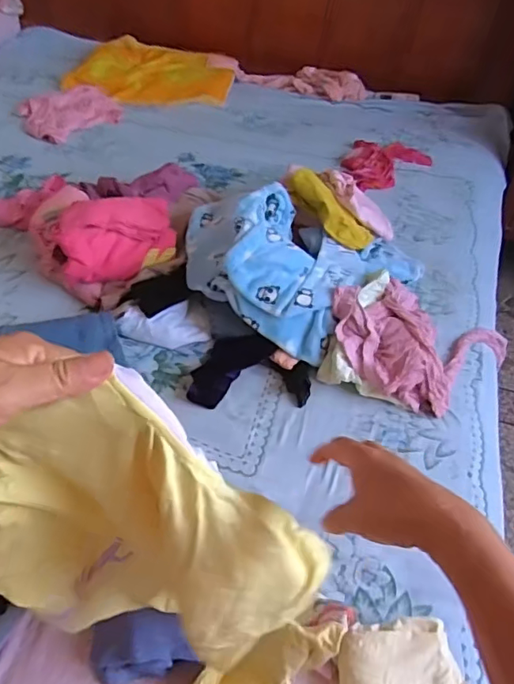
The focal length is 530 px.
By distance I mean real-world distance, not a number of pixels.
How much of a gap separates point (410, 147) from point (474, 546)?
1.699 m

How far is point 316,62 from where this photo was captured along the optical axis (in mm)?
2231

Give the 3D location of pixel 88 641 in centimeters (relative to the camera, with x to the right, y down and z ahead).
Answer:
(-23.7, 42.1, 74.6)

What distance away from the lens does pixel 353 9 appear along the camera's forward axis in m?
2.042

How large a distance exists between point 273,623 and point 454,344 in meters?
0.871

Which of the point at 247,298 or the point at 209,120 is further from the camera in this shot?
the point at 209,120

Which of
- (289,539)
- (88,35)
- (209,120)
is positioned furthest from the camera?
(88,35)

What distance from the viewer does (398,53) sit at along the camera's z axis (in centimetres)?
205.3

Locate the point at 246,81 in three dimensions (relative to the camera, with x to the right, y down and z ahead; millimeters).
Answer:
(-42, -1023, 2089)

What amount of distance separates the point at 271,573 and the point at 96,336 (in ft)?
2.400

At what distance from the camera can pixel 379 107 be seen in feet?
6.511

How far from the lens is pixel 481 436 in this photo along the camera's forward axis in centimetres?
109.0

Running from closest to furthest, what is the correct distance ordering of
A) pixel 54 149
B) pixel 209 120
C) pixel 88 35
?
1. pixel 54 149
2. pixel 209 120
3. pixel 88 35

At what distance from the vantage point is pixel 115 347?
107.3 centimetres

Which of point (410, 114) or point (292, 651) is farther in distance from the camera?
point (410, 114)

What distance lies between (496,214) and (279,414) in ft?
3.507

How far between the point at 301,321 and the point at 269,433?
0.242m

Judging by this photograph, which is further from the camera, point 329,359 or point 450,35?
point 450,35

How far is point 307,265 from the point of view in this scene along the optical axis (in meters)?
1.148

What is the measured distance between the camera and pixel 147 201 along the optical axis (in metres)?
1.267

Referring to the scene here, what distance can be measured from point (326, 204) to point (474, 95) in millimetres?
1218

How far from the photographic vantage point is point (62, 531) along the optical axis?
447 mm

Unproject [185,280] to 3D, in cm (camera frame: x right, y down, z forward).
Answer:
(-16.0, -13.7, 118.6)
